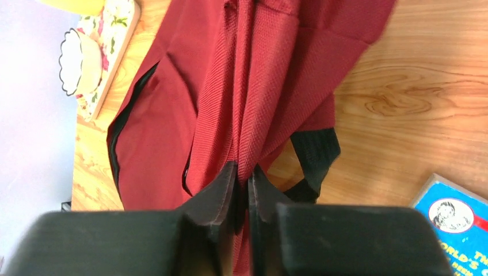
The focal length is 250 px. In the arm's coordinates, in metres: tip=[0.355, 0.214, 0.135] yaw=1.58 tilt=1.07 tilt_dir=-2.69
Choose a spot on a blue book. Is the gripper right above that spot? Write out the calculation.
Blue book: at (454, 209)
Going straight down, the gripper lands at: (313, 158)
Error right in the picture ≈ 0.105 m
Error up in the picture ≈ -0.029 m
Picture right, in the arm's axes = (cos(yaw), sin(yaw)) = (cos(1.58), sin(1.58)) = (-0.009, 1.000)
Picture up, in the arm's axes = (-sin(yaw), cos(yaw)) = (-1.000, -0.009)
Move = error right × picture right + error up × picture up = 0.105 × (-0.009, 1.000) + (-0.029) × (-1.000, -0.009) = (0.028, 0.105) m
Target = tip + move = (0.355, 0.214) + (0.028, 0.105) = (0.383, 0.319) m
Length of the move = √(0.028² + 0.105²) = 0.109 m
Lined up (within 0.02 m)? 0.109 ≥ 0.02, so no
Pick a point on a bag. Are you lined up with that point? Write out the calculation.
Bag: at (250, 60)
Going straight down, the gripper lands at: (313, 158)
Error right in the picture ≈ 0.028 m, ignoring height (the point only appears left of the landing spot because of the viewpoint)
Error up in the picture ≈ 0.053 m
Picture right, in the arm's axes = (cos(yaw), sin(yaw)) = (cos(1.58), sin(1.58)) = (-0.009, 1.000)
Picture up, in the arm's axes = (-sin(yaw), cos(yaw)) = (-1.000, -0.009)
Move = error right × picture right + error up × picture up = 0.028 × (-0.009, 1.000) + 0.053 × (-1.000, -0.009) = (-0.053, 0.028) m
Target = tip + move = (0.355, 0.214) + (-0.053, 0.028) = (0.302, 0.242) m
Length of the move = √((-0.053)² + 0.028²) = 0.060 m
Lined up (within 0.02 m)? 0.060 ≥ 0.02, so no
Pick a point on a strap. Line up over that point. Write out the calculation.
Strap: at (316, 159)
Going straight down, the gripper lands at: (313, 158)
Error right in the picture ≈ 0.037 m
Error up in the picture ≈ 0.004 m
Picture right, in the arm's axes = (cos(yaw), sin(yaw)) = (cos(1.58), sin(1.58)) = (-0.009, 1.000)
Picture up, in the arm's axes = (-sin(yaw), cos(yaw)) = (-1.000, -0.009)
Move = error right × picture right + error up × picture up = 0.037 × (-0.009, 1.000) + 0.004 × (-1.000, -0.009) = (-0.004, 0.037) m
Target = tip + move = (0.355, 0.214) + (-0.004, 0.037) = (0.351, 0.251) m
Length of the move = √((-0.004)² + 0.037²) = 0.037 m
Lined up to begin with (within 0.02 m)? 0.037 ≥ 0.02, so no
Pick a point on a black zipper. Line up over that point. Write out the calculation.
Black zipper: at (119, 122)
Going straight down, the gripper lands at: (313, 158)
Error right in the picture ≈ -0.343 m
Error up in the picture ≈ 0.055 m
Picture right, in the arm's axes = (cos(yaw), sin(yaw)) = (cos(1.58), sin(1.58)) = (-0.009, 1.000)
Picture up, in the arm's axes = (-sin(yaw), cos(yaw)) = (-1.000, -0.009)
Move = error right × picture right + error up × picture up = -0.343 × (-0.009, 1.000) + 0.055 × (-1.000, -0.009) = (-0.052, -0.343) m
Target = tip + move = (0.355, 0.214) + (-0.052, -0.343) = (0.303, -0.129) m
Length of the move = √((-0.052)² + (-0.343)²) = 0.347 m
Lined up to begin with (within 0.02 m)? 0.347 ≥ 0.02, so no
